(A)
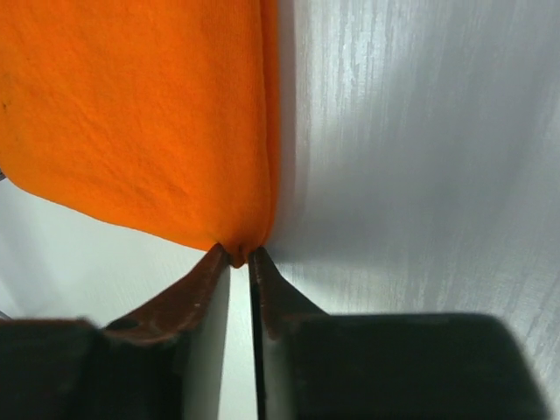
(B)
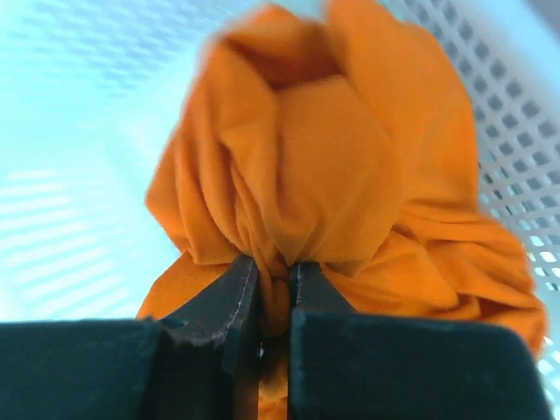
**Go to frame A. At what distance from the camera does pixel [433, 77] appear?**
about 8.8 cm

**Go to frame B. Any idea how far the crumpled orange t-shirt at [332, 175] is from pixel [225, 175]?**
about 3.6 cm

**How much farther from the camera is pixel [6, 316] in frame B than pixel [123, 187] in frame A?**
15.3 cm

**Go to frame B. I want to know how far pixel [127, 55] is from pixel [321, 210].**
about 20.9 cm

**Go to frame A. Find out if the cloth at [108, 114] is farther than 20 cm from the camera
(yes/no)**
no

